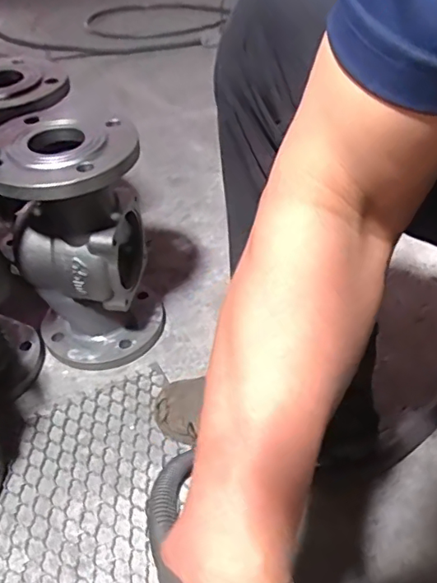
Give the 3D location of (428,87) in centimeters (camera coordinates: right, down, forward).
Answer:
(8.1, -7.9, 21.3)

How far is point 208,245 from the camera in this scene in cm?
95.5

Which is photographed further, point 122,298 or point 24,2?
point 24,2

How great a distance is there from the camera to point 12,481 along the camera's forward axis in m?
0.591

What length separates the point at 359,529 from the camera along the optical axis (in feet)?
1.827

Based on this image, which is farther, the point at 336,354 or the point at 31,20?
the point at 31,20

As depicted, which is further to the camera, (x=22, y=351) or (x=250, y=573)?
(x=22, y=351)

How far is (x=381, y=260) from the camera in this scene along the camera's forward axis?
29.9 centimetres

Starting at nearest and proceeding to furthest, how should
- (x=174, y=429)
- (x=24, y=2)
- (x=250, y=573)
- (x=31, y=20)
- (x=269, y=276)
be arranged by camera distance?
1. (x=250, y=573)
2. (x=269, y=276)
3. (x=174, y=429)
4. (x=31, y=20)
5. (x=24, y=2)

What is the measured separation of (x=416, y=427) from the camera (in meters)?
0.652

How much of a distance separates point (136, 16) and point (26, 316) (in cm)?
155.2

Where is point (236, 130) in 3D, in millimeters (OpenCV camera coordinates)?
(13, -119, 399)

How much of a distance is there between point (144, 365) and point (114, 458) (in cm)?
14.8

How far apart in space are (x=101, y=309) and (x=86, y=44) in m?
1.259

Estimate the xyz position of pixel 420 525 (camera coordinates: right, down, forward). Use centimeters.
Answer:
(22.0, 25.5, 55.9)

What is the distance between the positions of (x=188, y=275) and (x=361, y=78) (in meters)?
0.678

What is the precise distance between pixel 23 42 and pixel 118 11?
45.6cm

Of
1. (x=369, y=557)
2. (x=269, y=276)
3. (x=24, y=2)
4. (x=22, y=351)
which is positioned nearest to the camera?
(x=269, y=276)

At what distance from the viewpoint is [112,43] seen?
5.721 feet

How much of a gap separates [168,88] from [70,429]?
43.43 inches

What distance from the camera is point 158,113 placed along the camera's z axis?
4.507 ft

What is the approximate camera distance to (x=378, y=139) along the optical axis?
0.238 m

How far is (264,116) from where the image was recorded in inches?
14.61
